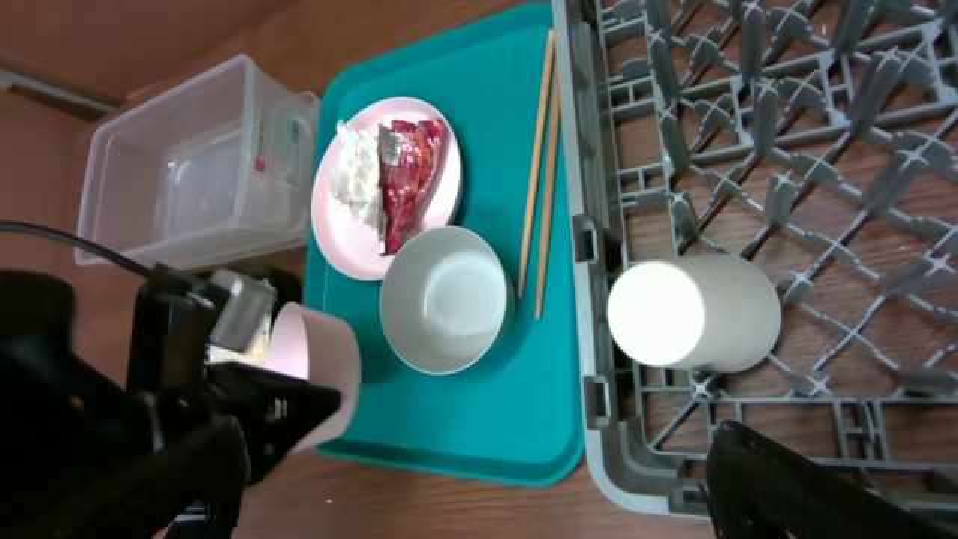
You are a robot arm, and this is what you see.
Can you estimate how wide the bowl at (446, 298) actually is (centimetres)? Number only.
11.3
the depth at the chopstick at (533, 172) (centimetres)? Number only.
41.6
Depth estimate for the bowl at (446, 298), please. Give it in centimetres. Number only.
43.7
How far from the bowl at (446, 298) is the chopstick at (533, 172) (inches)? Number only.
5.3
